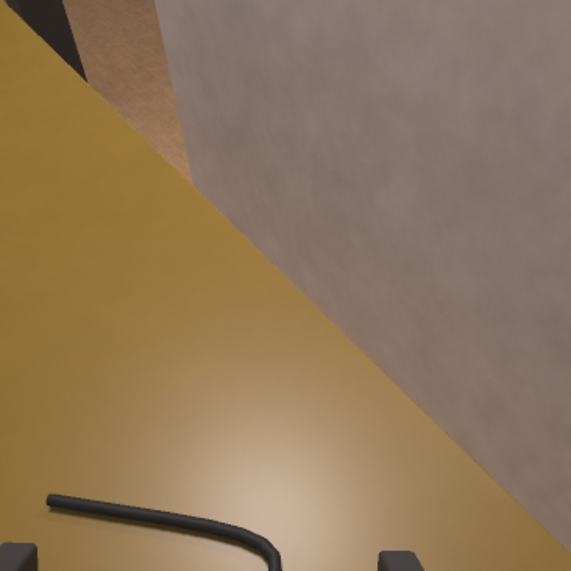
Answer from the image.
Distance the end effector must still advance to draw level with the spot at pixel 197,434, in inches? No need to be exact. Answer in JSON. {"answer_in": 7}
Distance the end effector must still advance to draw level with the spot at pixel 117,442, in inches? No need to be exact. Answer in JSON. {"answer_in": 7}
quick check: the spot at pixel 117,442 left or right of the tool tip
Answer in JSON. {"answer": "left"}
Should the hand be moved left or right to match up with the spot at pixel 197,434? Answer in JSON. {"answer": "left"}
